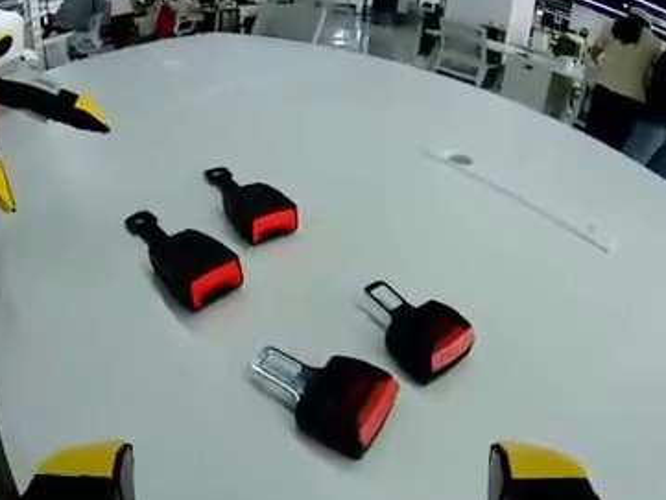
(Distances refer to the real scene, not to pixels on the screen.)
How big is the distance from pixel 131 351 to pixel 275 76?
841 mm

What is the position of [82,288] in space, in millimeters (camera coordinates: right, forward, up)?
(-214, 285, -30)

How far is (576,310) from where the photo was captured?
32.5cm

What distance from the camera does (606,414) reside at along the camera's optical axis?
23.1 centimetres

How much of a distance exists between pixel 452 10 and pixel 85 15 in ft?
17.46

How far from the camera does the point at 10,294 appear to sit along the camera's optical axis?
0.27 m

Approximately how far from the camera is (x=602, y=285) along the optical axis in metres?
0.36

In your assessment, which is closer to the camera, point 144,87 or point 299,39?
point 144,87

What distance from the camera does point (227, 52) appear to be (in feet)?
3.93

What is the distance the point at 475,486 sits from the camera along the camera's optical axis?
0.19 meters

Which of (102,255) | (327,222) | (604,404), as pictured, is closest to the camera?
(604,404)

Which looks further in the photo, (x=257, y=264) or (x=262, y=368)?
(x=257, y=264)

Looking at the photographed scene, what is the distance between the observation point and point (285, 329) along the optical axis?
10.89 inches

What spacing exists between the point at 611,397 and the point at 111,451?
1.110 ft

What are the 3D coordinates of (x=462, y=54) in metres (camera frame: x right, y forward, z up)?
(1.404, 3.652, 2.094)

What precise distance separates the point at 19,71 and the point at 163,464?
0.36 meters

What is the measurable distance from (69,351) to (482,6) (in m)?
5.52

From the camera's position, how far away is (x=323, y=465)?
7.69 inches

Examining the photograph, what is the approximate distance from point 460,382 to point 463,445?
0.161 feet

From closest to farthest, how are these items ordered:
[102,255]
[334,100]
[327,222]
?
1. [102,255]
2. [327,222]
3. [334,100]

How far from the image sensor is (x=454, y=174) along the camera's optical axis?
53.5cm

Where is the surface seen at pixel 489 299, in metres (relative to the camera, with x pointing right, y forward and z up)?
(0.139, 0.325, -0.041)

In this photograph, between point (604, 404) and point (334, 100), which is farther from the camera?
point (334, 100)
